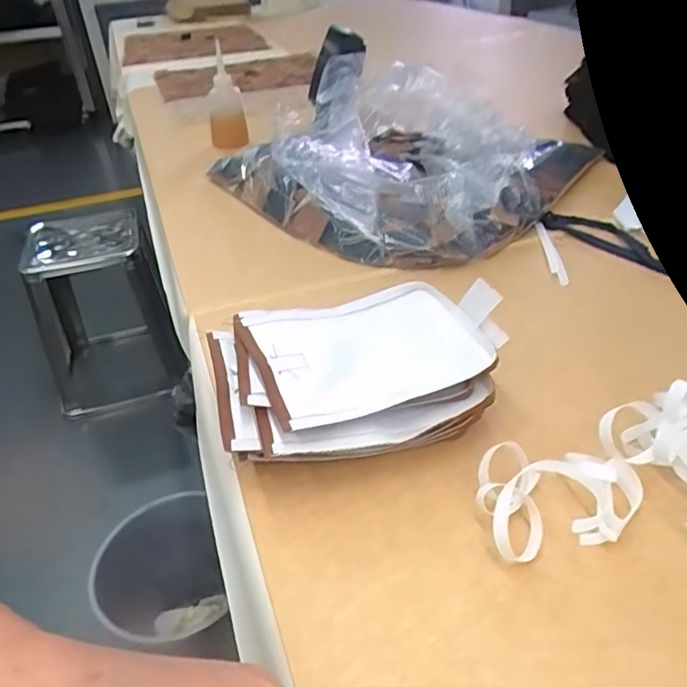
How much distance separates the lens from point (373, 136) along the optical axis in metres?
0.922

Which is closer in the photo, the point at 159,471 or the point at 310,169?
the point at 310,169

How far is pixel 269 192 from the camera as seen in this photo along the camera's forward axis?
75.2 centimetres

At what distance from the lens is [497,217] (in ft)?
2.208

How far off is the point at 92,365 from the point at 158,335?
0.707 ft

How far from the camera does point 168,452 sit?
1428mm

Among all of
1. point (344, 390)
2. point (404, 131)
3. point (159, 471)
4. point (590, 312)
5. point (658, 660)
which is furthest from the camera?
point (159, 471)

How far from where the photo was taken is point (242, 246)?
703 mm

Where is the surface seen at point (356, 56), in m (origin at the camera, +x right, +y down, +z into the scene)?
(0.018, -0.397, 0.803)

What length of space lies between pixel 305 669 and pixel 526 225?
540 mm

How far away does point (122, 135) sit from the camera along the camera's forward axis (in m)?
1.445

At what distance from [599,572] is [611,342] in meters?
0.243

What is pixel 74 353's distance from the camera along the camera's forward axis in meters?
1.769

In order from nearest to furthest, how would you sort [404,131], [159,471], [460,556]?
[460,556]
[404,131]
[159,471]

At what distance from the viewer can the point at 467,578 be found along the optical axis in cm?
35.2

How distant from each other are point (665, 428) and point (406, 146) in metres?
0.676

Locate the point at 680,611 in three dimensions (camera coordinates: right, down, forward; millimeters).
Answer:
(192, 153, 330)

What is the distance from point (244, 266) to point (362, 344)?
0.253 metres

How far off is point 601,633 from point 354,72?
2.459ft

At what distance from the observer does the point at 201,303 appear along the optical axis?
23.93 inches

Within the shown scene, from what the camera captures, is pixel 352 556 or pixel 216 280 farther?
pixel 216 280

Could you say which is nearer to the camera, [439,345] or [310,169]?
[439,345]

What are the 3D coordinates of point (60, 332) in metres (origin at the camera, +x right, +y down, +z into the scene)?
(-0.878, -0.033, 1.799)
